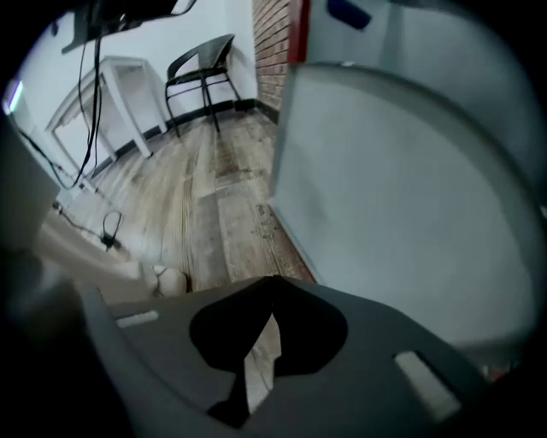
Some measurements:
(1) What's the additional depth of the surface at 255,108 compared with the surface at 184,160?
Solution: 0.427 m
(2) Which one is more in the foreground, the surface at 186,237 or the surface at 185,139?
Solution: the surface at 186,237
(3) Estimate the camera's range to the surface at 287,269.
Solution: 0.292 m
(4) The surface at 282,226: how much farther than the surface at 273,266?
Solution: 0.051 m
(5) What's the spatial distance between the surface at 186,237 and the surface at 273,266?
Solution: 0.271 m
